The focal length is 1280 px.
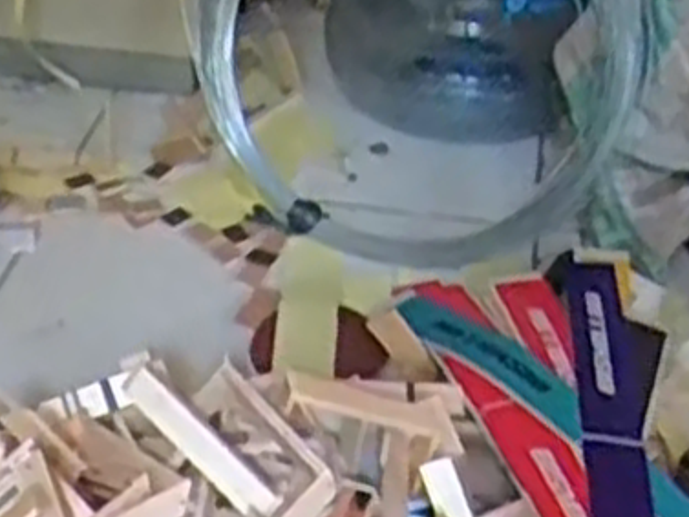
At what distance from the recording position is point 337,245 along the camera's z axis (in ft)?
3.17

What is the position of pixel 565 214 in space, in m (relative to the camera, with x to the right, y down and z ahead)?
(0.167, -0.033, 0.962)

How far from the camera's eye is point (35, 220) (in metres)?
0.98

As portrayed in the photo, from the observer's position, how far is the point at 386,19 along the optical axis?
1063mm

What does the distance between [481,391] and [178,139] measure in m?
0.36

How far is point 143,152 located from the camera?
1.05 metres

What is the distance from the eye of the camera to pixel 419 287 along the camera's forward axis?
3.042 feet

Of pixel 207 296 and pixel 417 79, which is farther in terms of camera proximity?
pixel 417 79

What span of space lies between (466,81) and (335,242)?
19.1 centimetres

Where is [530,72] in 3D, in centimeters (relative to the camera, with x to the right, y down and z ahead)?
(14.6, -14.6, 99.5)

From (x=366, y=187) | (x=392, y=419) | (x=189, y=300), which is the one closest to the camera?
(x=392, y=419)

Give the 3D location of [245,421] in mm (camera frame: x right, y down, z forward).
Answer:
(-54, 89, 703)

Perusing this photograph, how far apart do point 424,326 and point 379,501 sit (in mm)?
179

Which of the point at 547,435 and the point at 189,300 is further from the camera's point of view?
the point at 189,300

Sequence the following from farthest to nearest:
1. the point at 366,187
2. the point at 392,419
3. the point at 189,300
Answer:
the point at 366,187, the point at 189,300, the point at 392,419

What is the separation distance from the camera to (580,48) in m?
0.90

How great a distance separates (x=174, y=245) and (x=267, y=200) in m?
0.08

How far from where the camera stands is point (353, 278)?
3.090 ft

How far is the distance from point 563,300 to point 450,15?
0.867ft

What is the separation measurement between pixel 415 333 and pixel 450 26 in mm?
294

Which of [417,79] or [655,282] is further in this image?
[417,79]

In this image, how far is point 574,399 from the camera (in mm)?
810

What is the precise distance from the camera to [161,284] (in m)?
0.92
